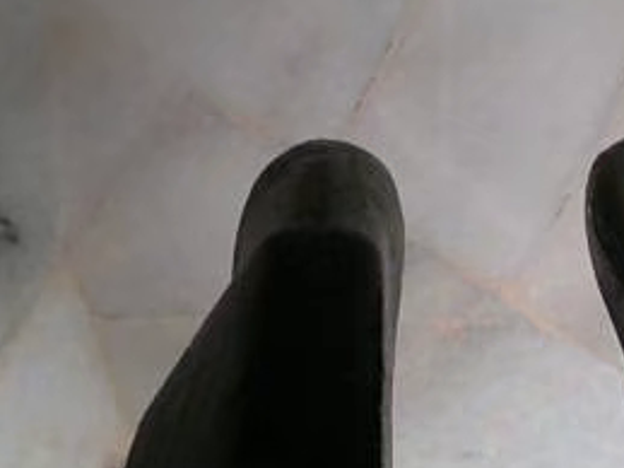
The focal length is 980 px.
### For my depth test, please say which of the spot at (516, 305) and the spot at (617, 312) is the farther object.
From the camera's viewpoint, the farther of the spot at (516, 305) and the spot at (617, 312) is the spot at (516, 305).

### Tell me the distance from the viewpoint to the spot at (550, 102).
From the viewpoint of this photo, the spot at (550, 102) is 64.4 centimeters away.

### Estimate the camera's range to the spot at (386, 121).
The spot at (386, 121) lies at roughly 64.5 centimeters from the camera.

### Estimate the distance from the camera to the spot at (218, 150).
The camera sees the spot at (218, 150) at a depth of 64.6 centimeters.

### i need the depth for the spot at (27, 406)
The distance from the camera to the spot at (27, 406) is 66.1 centimeters.

### Work out how far the spot at (569, 355) is from the camera's viewpoint.
The photo places the spot at (569, 355) at a depth of 65.9 centimeters.

